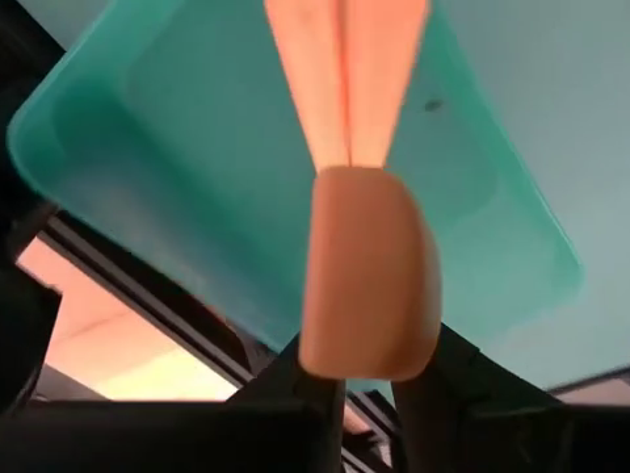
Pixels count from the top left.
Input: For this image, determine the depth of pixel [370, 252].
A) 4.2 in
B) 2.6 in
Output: B
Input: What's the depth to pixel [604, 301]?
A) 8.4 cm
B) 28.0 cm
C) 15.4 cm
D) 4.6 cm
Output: B
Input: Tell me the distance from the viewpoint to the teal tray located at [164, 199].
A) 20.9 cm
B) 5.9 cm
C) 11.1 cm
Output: A
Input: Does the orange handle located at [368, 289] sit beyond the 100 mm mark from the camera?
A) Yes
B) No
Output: B
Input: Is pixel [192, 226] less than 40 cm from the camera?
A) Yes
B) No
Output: A
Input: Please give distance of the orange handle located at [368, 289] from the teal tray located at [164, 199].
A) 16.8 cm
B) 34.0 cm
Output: A
